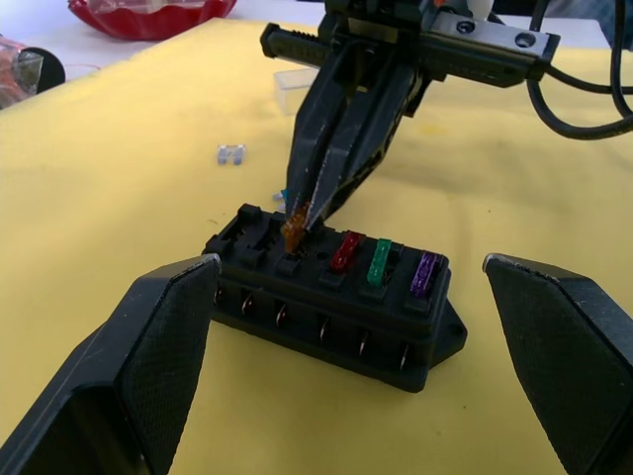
Point to the tan fuse, then give the depth in inches.
Answer: (294, 232), 6 inches
What is the Euclidean distance between the spot at (589, 361) and the spot at (226, 294)? I need it in inches. Roughly is fine. Just the number.
Answer: 5
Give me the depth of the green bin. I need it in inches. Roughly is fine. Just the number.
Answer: not visible
Where in the image do you see a loose grey fuse, and how far from the camera (in inches)?
Answer: (231, 153), 10 inches
